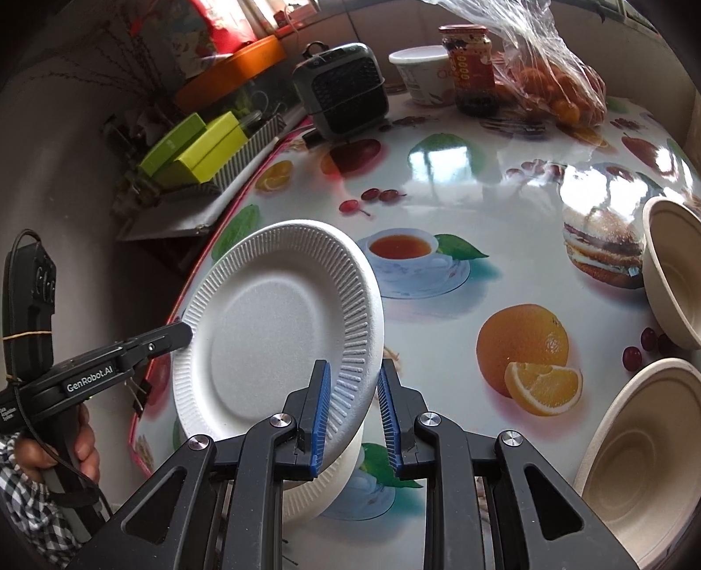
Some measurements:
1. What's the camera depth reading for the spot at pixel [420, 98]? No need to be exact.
around 34 centimetres
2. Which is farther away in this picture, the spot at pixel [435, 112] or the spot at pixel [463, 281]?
the spot at pixel [435, 112]
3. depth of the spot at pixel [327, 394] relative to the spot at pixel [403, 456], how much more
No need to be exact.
around 4 centimetres
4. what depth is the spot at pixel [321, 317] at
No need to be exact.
around 15 centimetres
